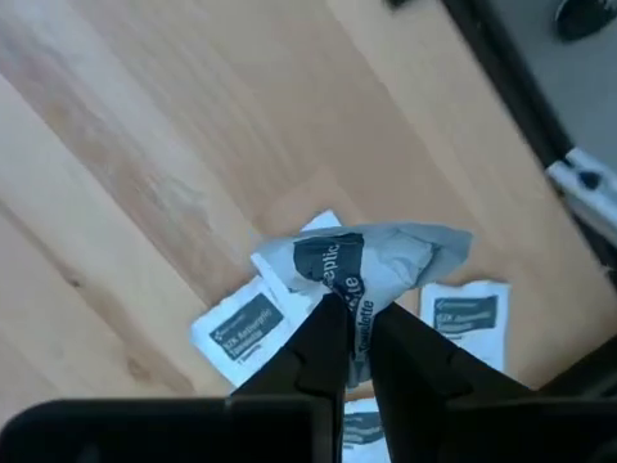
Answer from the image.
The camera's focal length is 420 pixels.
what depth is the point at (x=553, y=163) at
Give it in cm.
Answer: 20.8 centimeters
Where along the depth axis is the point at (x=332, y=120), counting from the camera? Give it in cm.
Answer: 19.8 centimeters
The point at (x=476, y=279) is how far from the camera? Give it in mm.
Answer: 219 millimeters
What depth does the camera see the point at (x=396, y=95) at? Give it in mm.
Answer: 198 millimeters
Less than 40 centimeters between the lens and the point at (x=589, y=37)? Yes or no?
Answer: yes
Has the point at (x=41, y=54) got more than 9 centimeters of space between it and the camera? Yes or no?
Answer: yes
